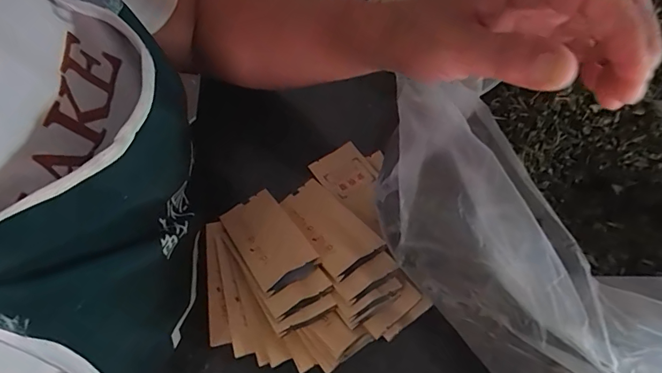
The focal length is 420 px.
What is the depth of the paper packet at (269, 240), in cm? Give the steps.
Edge pixels: (238, 205), (284, 275)
Real span ≈ 7.3 cm
Apparent span = √((284 − 238)² + (275 − 205)²) = 84 px
Depth = focal length × real span ÷ apparent span = 420 × 7.3 ÷ 84 = 36.5 cm
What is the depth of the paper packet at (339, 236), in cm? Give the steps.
Edge pixels: (298, 188), (356, 262)
Real span ≈ 8.3 cm
Apparent span = √((356 − 298)² + (262 − 188)²) = 94 px
Depth = focal length × real span ÷ apparent span = 420 × 8.3 ÷ 94 = 37.1 cm
